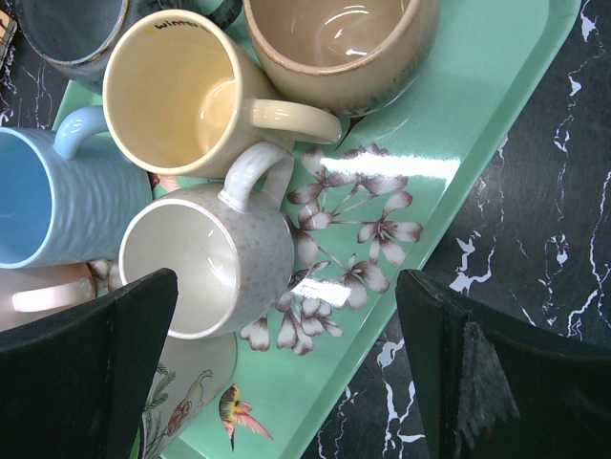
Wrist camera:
For alignment with the tray located at column 440, row 134, the direction of travel is right.
To center on the pale speckled cup located at column 217, row 267, the arm must translate left.
Laterally, the off-white cup located at column 189, row 100 lies away from the gripper tips by 6.9 cm left.
Counting only the direction the gripper points, the pale speckled cup located at column 217, row 267 is ahead of the jaw tips by 8.1 cm.
